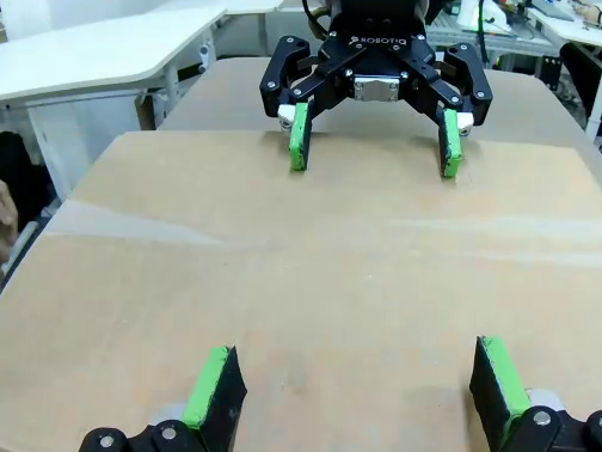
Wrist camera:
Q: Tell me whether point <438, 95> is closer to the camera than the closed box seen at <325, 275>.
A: No
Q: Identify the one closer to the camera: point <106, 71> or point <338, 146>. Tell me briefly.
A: Closer: point <338, 146>
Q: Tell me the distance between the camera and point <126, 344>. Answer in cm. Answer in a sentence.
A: The camera is 15.7 cm from point <126, 344>.
